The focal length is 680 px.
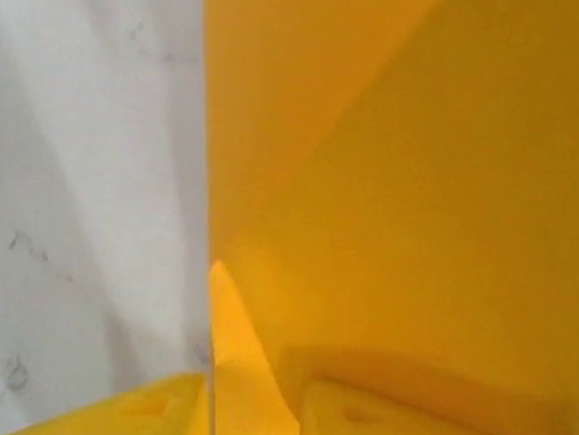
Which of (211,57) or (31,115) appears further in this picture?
(31,115)

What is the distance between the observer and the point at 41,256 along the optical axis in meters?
0.14

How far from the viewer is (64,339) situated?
14.1 centimetres

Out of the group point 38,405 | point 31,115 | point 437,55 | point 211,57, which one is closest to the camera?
point 437,55

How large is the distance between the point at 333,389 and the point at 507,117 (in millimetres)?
42

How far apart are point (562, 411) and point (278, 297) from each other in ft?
0.12

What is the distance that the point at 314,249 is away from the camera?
0.269 ft

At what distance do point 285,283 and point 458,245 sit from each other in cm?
2.5

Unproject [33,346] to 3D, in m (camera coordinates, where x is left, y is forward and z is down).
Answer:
(0.057, 0.151, 0.029)

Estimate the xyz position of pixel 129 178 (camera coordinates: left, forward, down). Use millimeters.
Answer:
(27, 112, -7)

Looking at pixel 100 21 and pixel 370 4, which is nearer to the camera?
pixel 370 4

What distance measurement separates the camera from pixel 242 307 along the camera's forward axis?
0.09 metres

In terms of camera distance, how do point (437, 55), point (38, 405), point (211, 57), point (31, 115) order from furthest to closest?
point (38, 405) > point (31, 115) > point (211, 57) > point (437, 55)

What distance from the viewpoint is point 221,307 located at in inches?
3.84

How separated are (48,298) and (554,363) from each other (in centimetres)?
10.6

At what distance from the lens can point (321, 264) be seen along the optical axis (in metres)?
0.08

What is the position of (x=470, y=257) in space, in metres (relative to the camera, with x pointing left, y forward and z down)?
(-0.018, 0.069, 0.004)

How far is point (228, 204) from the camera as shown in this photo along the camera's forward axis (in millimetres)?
93

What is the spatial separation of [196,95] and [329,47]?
3.0 centimetres

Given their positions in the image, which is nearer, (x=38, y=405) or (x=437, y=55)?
(x=437, y=55)

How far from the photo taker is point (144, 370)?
0.12 metres

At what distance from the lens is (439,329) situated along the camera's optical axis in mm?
74

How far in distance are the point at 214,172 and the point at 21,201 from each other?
62 millimetres
